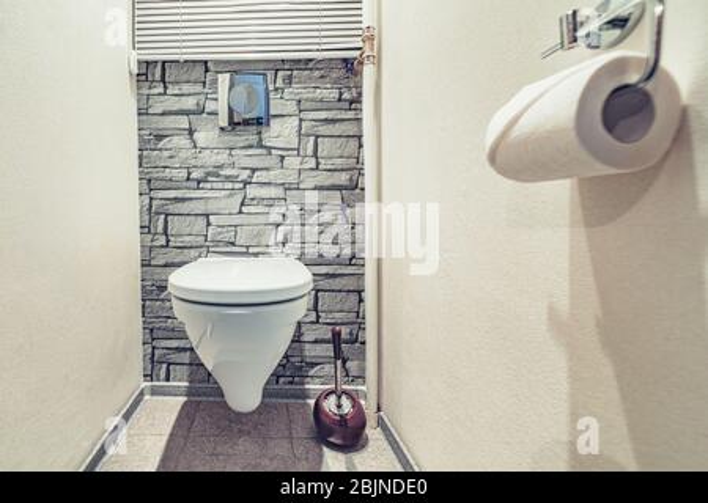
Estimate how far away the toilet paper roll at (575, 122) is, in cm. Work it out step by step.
Opposite edges: (487, 127), (682, 106)
Actual span across the line of sight ≈ 17.6 cm
Span in pixels = √((682 - 487)² + (127 - 106)²) = 196 px
Focal length ≈ 390 px
Depth = focal length · actual span / span in pixels = 390 · 17.6 / 196 = 35.0 cm
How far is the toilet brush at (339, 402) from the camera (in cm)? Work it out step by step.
Opposite edges: (331, 331), (362, 441)
Actual span across the line of sight ≈ 34.3 cm
Span in pixels = √((362 - 331)² + (441 - 331)²) = 114 px
Depth = focal length · actual span / span in pixels = 390 · 34.3 / 114 = 117.3 cm
